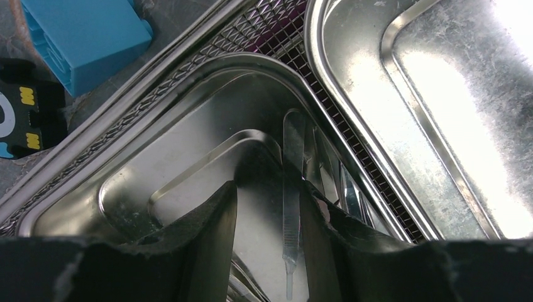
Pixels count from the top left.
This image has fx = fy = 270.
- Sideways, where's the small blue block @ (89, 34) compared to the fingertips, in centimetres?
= 7.7 to the left
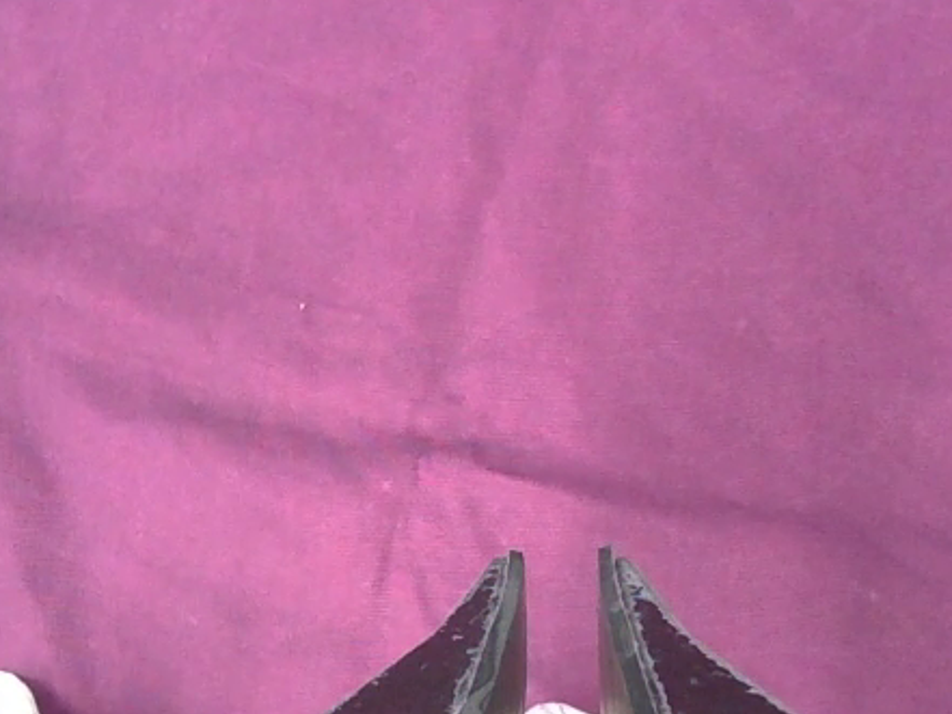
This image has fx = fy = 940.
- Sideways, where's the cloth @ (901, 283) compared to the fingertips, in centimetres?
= 9.1 to the right
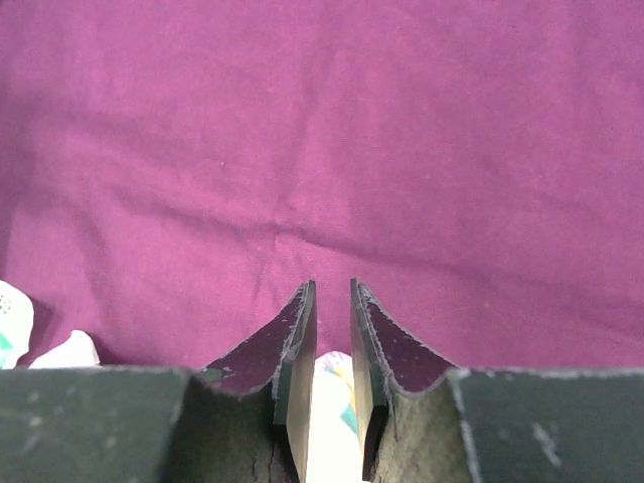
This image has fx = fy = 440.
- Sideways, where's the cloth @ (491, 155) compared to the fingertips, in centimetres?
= 9.1 to the right
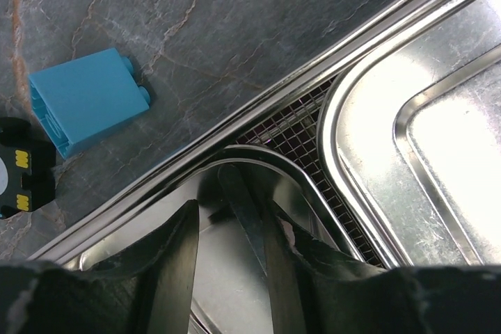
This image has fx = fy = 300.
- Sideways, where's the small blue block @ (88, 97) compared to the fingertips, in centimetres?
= 6.0 to the left
